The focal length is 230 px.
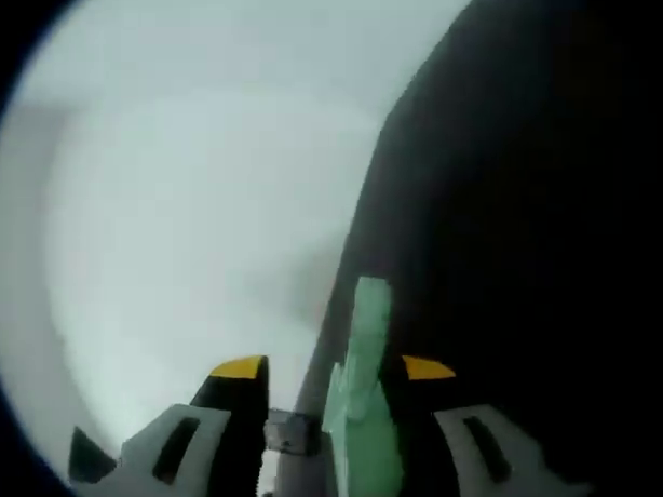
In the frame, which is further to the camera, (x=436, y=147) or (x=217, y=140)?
(x=217, y=140)

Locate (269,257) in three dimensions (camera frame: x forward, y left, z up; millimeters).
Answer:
(553, 154, -22)

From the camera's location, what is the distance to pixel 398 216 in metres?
0.223

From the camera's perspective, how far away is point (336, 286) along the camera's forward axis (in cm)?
51.9

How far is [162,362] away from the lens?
0.576 metres

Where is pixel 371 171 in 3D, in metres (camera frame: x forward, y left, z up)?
(0.468, -0.087, 0.167)

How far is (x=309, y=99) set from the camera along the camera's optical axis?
47.2 centimetres

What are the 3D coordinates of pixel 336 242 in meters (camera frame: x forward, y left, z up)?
(0.559, -0.012, 0.015)

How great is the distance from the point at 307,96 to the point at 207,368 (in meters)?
0.841

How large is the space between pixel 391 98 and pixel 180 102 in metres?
0.585

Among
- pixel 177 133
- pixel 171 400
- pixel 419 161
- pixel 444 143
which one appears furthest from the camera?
pixel 171 400

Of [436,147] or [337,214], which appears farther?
[337,214]

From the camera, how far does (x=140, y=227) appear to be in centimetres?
50.9

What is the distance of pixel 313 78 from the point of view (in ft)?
1.216

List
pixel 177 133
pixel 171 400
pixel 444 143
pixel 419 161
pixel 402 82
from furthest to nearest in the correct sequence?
pixel 171 400
pixel 177 133
pixel 402 82
pixel 419 161
pixel 444 143

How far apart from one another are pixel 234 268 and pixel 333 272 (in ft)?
0.834

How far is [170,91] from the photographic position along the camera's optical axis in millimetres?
426

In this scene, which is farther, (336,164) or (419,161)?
(336,164)

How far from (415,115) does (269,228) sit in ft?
1.362

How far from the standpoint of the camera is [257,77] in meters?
0.384

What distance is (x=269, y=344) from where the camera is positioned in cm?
58.9

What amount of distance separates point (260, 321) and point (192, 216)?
0.338 metres

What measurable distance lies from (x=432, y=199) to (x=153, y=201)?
0.690 m
